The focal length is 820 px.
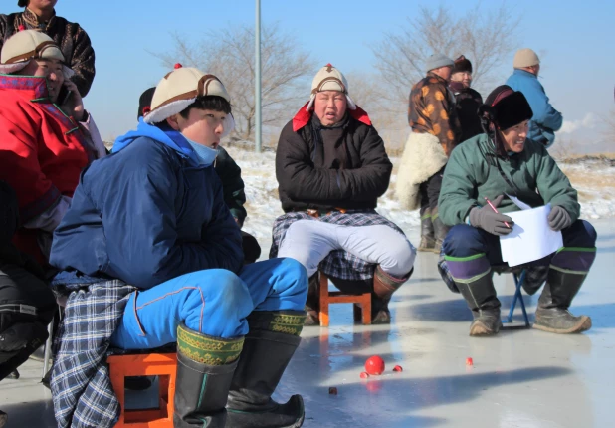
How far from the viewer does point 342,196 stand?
4.48 metres

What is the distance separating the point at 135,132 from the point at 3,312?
27.0 inches

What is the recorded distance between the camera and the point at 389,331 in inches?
169

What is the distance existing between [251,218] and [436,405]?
6632mm

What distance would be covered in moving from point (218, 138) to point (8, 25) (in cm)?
223

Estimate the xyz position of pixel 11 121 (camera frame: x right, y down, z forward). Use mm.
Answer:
(-1178, -366, 3271)

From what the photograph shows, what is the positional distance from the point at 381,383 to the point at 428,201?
14.5 feet

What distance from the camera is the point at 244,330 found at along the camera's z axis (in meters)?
2.39

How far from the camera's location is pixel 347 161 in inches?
182

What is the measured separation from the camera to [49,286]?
2.82m

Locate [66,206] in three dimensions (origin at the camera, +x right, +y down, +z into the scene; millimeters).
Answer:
(-977, -30, 3328)

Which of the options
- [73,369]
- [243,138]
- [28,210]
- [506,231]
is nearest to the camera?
[73,369]

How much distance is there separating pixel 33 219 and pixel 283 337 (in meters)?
1.24

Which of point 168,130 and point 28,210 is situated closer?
point 168,130

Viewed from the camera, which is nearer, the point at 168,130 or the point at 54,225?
the point at 168,130

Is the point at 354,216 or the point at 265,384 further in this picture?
the point at 354,216

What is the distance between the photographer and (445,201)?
4309 millimetres

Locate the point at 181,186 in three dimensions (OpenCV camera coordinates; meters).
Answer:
(-0.39, -0.08, 2.55)

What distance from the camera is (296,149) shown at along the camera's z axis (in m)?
4.58

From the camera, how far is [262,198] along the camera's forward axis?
10.6 metres

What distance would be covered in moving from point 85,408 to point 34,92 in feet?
5.19

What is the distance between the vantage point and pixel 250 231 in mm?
8742

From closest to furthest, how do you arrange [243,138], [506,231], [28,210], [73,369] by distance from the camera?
[73,369] < [28,210] < [506,231] < [243,138]
